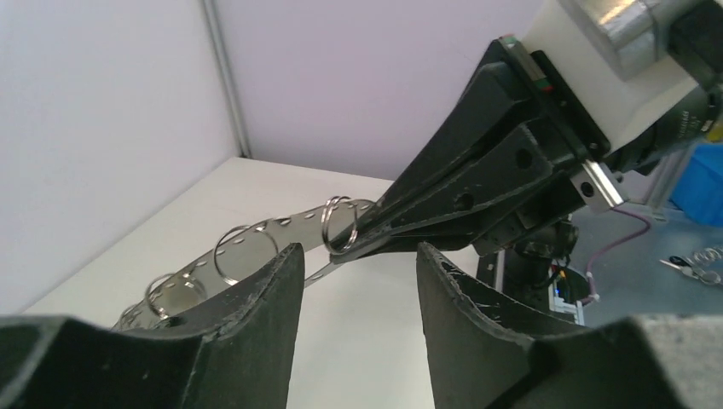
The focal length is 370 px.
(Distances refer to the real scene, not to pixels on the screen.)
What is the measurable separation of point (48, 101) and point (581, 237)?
0.974 meters

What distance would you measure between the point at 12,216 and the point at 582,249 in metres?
0.973

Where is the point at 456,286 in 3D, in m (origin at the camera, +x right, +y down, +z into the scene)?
(0.025, 0.021, 0.097)

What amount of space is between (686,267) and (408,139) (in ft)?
1.912

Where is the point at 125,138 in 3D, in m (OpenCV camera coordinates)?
(-0.482, -0.137, 0.737)

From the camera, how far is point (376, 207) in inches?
7.18

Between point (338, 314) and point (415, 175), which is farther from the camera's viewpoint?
point (338, 314)

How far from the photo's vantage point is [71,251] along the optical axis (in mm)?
672

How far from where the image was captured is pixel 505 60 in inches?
5.68

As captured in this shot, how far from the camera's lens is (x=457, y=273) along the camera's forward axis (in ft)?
0.354

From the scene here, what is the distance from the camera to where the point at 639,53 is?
4.27 inches

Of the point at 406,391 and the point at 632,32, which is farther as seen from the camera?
the point at 406,391

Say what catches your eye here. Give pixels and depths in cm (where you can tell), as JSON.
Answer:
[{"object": "flat grey keyring", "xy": [256, 243]}, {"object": "white bench", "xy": [256, 183], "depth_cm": 91.9}]

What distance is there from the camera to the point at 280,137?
1.023m

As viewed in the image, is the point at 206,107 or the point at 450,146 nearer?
the point at 450,146

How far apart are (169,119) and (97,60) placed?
0.188 metres

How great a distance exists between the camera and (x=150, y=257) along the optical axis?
2.324ft

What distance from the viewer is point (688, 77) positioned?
109 millimetres
